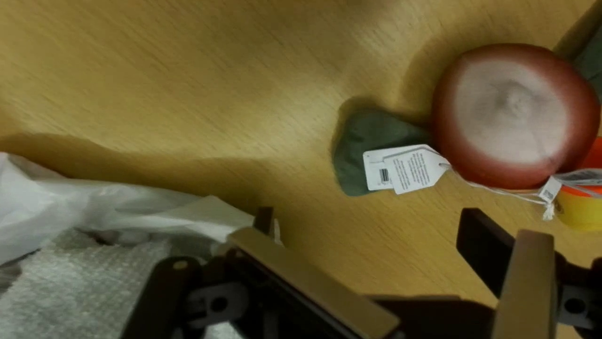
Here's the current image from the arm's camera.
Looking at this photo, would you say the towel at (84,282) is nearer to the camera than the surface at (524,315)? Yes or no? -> no
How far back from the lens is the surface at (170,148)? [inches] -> 8.9 in
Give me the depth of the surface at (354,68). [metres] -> 0.210 m
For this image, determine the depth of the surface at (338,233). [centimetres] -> 27.5 cm
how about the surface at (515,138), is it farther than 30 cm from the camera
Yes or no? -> no
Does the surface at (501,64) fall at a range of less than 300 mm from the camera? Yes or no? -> yes
